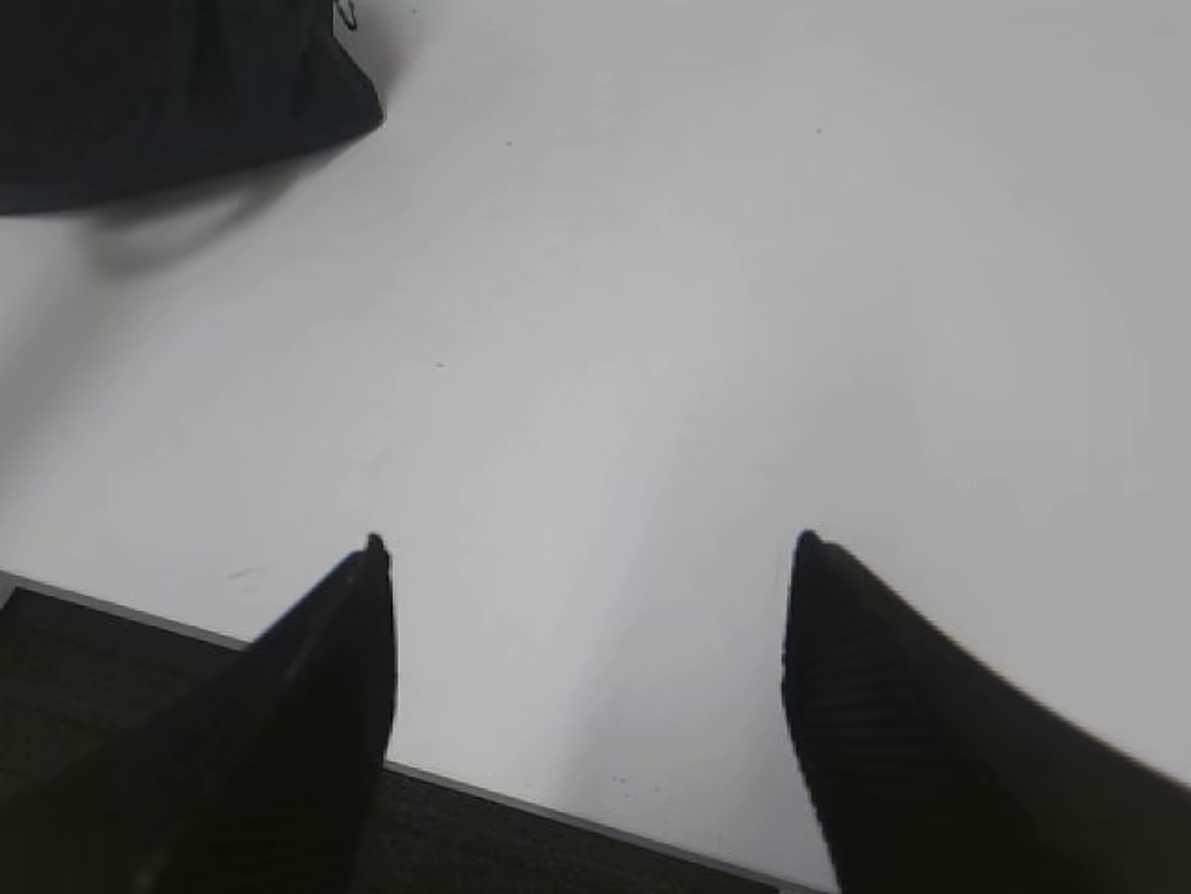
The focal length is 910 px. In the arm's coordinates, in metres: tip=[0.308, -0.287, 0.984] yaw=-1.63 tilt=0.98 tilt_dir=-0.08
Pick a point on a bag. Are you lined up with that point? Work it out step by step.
Bag: at (131, 97)
Going straight down, the gripper lands at: (563, 838)
Offset right in the picture ≈ -0.165 m
Offset up in the picture ≈ 0.249 m
Picture right, in the arm's axes = (cos(yaw), sin(yaw)) = (cos(-1.63), sin(-1.63)) = (-0.059, -0.998)
Picture up, in the arm's axes = (-sin(yaw), cos(yaw)) = (0.998, -0.059)
Move = offset right · picture right + offset up · picture up = -0.165 · (-0.059, -0.998) + 0.249 · (0.998, -0.059) = (0.258, 0.150) m
New position = tip + move = (0.308, -0.287) + (0.258, 0.150) = (0.566, -0.137) m
Distance to move = √(0.258² + 0.150²) = 0.298 m
Lined up (within 0.02 m)? 0.298 ≥ 0.02, so no
